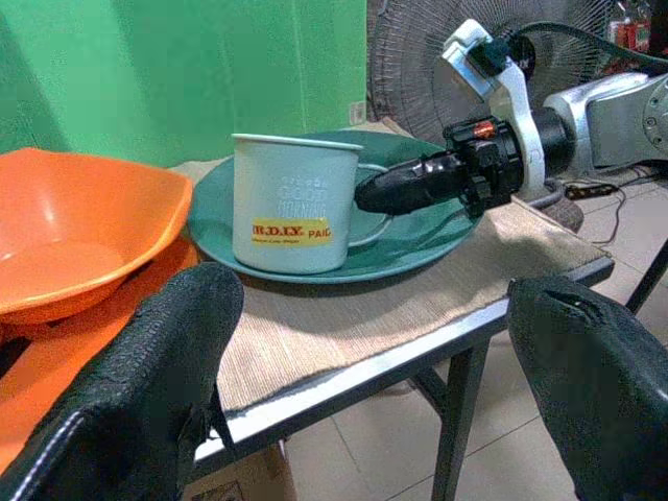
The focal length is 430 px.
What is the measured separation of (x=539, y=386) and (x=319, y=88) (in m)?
0.449

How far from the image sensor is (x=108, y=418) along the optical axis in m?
0.055

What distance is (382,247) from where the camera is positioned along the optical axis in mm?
304

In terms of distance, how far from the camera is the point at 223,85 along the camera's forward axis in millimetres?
430

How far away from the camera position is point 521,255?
0.300 metres

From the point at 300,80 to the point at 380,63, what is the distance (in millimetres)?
258

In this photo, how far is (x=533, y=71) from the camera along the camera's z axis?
2.278 feet

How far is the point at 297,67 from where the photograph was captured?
0.452m

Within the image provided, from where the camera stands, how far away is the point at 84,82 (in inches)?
14.86

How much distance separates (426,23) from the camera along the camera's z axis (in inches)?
24.95

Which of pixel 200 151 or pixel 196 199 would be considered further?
pixel 200 151

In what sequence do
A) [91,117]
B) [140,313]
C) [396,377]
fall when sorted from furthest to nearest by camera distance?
1. [91,117]
2. [396,377]
3. [140,313]

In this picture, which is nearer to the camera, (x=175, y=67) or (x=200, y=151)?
(x=175, y=67)

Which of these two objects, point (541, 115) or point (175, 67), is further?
point (175, 67)

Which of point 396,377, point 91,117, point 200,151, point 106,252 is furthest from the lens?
point 200,151

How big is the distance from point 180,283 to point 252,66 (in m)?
0.405

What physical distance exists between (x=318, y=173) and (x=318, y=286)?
8.3 centimetres

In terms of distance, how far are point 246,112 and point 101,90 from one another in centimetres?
13.8

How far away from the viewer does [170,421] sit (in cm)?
6.7

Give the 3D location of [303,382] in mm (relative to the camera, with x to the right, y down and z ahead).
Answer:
(-18, 70, 227)

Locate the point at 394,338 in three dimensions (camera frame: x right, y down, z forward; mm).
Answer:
(33, 50, 247)

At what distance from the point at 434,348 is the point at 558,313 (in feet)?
0.556

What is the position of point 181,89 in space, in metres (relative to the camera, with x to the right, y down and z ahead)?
(-0.153, -0.161, 0.415)
